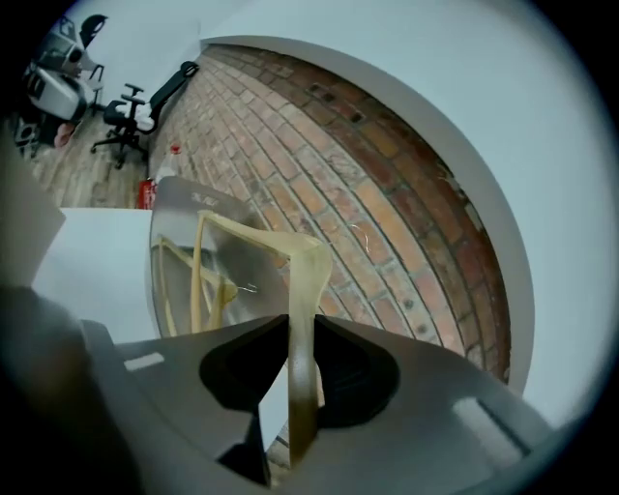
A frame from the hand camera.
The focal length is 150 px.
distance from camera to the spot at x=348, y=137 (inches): 12
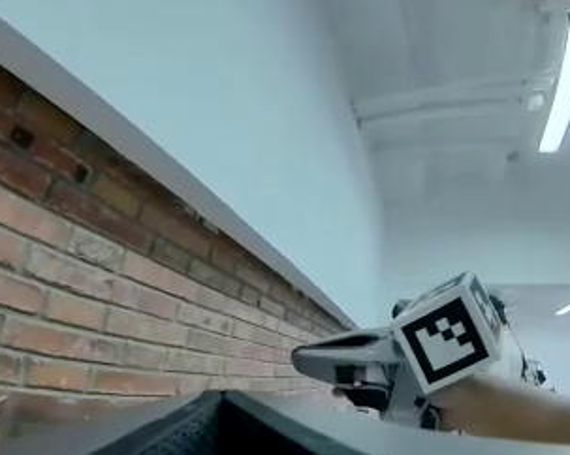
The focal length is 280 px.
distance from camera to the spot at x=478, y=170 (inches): 112
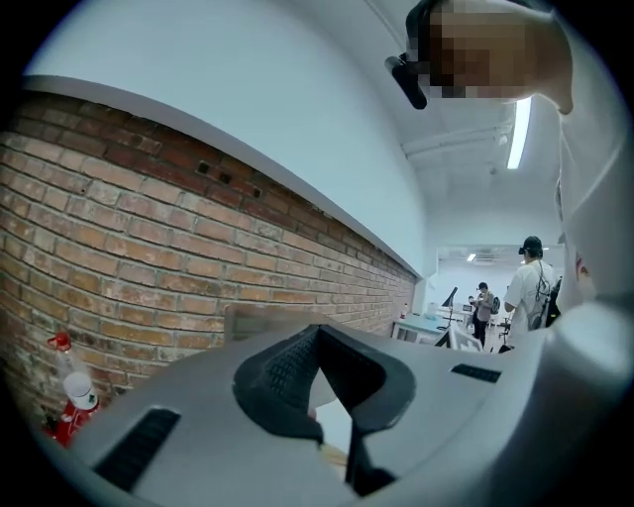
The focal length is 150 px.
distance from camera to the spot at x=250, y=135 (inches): 13
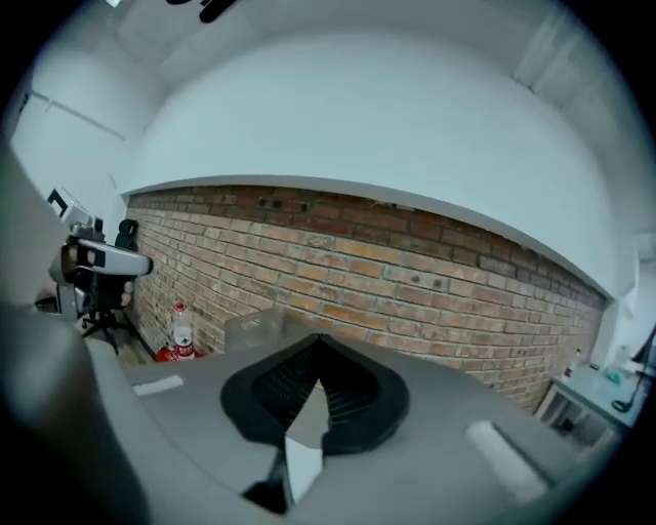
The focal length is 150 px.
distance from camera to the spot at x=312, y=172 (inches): 17
